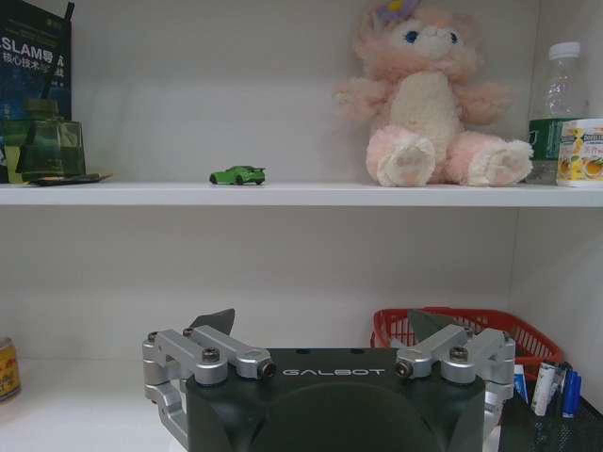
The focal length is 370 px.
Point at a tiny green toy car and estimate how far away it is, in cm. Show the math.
Pixel: (237, 174)
Edges: (211, 175), (265, 175)
Span in pixels = 265 - 211 = 54 px
Physical span ~ 7.4 cm
Distance from the camera = focal length * physical span / span in pixels = 370 * 7.4 / 54 = 50.7 cm
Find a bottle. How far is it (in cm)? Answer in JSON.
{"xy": [562, 103], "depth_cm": 47.3}
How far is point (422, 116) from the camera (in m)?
0.49
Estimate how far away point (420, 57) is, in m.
0.50
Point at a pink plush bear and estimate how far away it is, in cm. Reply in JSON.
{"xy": [419, 56], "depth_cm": 50.1}
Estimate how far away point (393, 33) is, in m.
0.52
